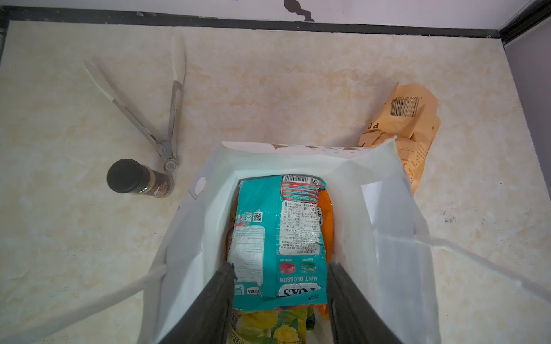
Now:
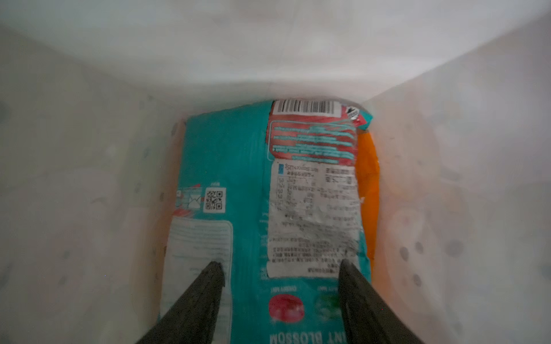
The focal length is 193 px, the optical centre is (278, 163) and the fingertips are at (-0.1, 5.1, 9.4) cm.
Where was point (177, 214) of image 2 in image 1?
[239, 224]
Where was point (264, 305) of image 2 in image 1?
[277, 266]
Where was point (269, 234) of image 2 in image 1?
[280, 234]
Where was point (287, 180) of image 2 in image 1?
[288, 209]
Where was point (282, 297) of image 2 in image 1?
[285, 263]
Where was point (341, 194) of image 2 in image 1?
[310, 215]
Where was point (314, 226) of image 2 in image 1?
[300, 230]
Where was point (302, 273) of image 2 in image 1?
[294, 253]
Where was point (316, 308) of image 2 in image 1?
[301, 268]
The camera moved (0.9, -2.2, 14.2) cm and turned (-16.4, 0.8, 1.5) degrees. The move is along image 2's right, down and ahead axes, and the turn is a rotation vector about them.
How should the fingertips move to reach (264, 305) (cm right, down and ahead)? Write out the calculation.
Same point in image 1: (277, 266)
Lens distortion: small
Corrected for the turn = (277, 266) rotated by (16.4, -0.8, -1.5) degrees = (276, 203)
Shift in y = 203 - 305 = -102 px
Pixels from centre = 203 - 163 = 40 px
Depth = (focal length × move down - pixels from centre × move ahead) / shift = (193 × (-2.2) - 40 × 14.2) / (-102) = (-424.6 - 568) / (-102) = -992.6 / (-102) = 9.7 cm
Right of the camera ≈ -0.7 cm
Down from the camera ≈ 6.7 cm
From the fingertips = (right, down, depth) - fingertips = (-0.7, 6.7, 9.7) - (-0.1, 5.1, 9.4) = (-0.6, 1.6, 0.3) cm
Between the fingers? maybe
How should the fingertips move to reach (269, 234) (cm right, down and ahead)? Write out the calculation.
Same point in image 1: (280, 234)
Lens distortion: small, but non-square pixels can throw off triangulation
Depth by eye ≈ 9.4 cm
Right of the camera ≈ -0.4 cm
Down from the camera ≈ 3.2 cm
From the fingertips = (right, down, depth) - fingertips = (-0.4, 3.2, 9.4) - (-0.1, 5.1, 9.4) = (-0.3, -1.9, 0.0) cm
Between the fingers? maybe
